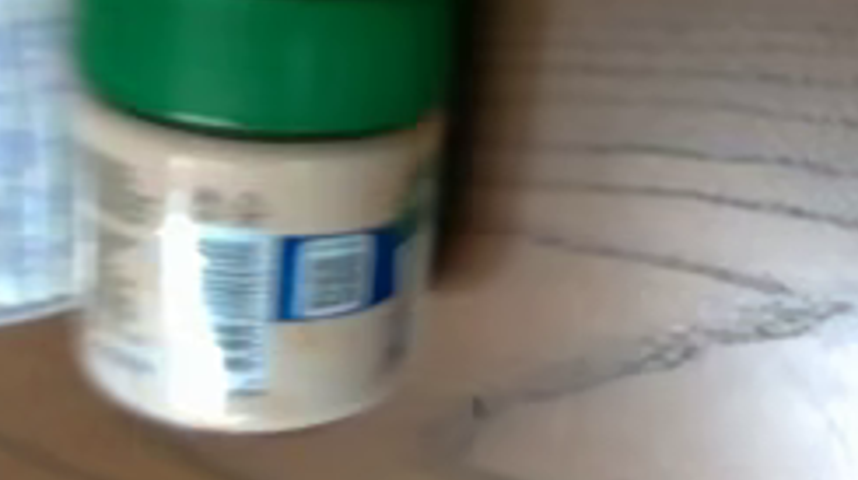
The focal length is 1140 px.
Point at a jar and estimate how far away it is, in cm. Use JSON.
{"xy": [260, 19], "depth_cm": 17.6}
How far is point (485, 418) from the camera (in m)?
0.26
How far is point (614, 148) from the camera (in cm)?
22.4
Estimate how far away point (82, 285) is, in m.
0.20
